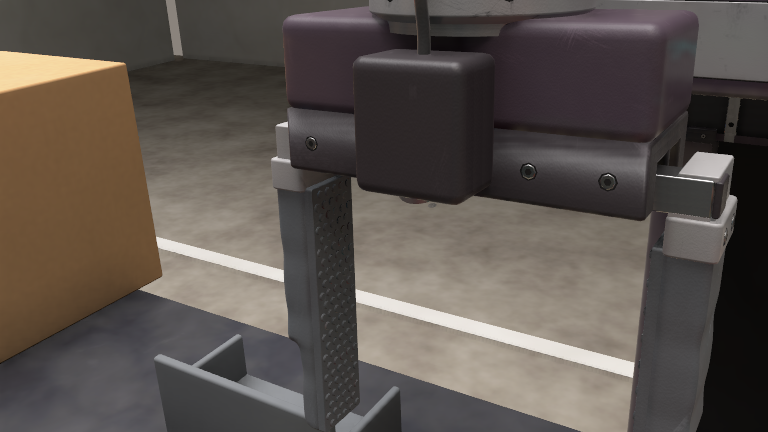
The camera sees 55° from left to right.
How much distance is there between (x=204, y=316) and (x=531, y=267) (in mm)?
2024

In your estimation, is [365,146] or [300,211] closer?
[365,146]

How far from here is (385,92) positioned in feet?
0.599

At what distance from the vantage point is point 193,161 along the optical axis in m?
3.708

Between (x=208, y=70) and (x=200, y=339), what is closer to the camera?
(x=200, y=339)

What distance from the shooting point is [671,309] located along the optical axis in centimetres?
19.3

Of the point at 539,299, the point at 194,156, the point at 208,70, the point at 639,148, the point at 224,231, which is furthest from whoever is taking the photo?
the point at 208,70

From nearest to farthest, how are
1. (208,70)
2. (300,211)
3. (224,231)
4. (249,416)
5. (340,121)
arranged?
(340,121), (300,211), (249,416), (224,231), (208,70)

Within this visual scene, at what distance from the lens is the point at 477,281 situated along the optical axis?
2.395 metres

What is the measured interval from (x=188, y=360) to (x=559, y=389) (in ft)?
4.928

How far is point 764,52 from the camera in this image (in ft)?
1.624

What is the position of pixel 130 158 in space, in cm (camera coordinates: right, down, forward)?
(-19.6, -4.4, 56.7)

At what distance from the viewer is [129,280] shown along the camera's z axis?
587 millimetres

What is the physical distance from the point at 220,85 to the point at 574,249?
3.530 m

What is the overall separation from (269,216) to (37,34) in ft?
10.988

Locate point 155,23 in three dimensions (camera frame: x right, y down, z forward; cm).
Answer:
(-192.8, -162.4, 617.9)

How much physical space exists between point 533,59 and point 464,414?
29.6cm

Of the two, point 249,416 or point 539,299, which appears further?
point 539,299

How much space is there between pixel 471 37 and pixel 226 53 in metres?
6.318

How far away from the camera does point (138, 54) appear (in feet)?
19.963

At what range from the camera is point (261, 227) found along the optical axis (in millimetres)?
2884

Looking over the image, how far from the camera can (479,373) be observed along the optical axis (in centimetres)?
192.1

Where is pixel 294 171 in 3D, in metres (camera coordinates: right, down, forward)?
(-0.030, -0.015, 0.247)
